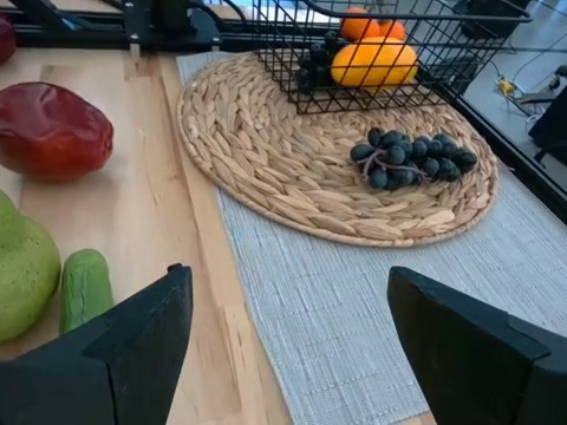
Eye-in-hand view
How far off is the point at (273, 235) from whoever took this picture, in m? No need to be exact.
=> Around 0.33 m.
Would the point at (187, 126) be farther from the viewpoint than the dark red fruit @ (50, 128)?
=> Yes.
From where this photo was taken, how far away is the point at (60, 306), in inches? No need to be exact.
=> Around 9 in.
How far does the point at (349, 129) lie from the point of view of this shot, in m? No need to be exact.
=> Around 0.45 m.
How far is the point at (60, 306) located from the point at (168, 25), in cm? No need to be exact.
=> Around 41 cm.
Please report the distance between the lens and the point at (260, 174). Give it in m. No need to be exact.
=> Around 0.36 m.
